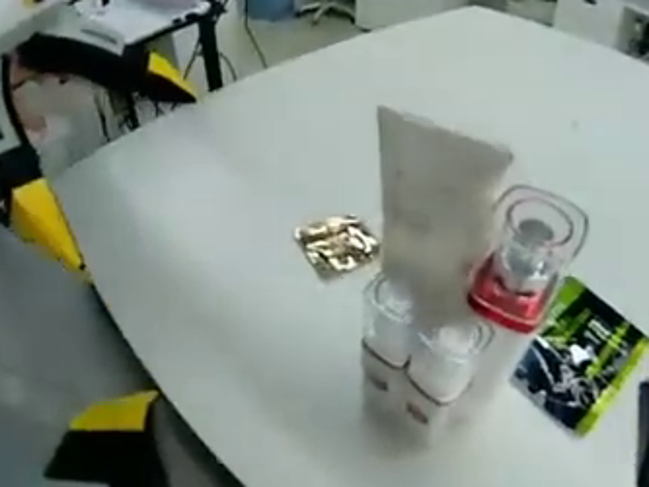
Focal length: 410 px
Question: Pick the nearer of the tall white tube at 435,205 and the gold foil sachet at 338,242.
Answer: The tall white tube

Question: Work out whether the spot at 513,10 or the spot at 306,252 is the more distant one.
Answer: The spot at 513,10

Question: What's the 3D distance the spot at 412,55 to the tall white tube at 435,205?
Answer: 62.2 cm

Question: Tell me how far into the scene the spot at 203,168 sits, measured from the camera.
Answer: 46.6 cm

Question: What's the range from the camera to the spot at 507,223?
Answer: 14.6 cm

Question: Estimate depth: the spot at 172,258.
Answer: 37.0 cm

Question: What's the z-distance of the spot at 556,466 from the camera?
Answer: 20.8 cm

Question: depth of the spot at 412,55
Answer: 68.3 cm

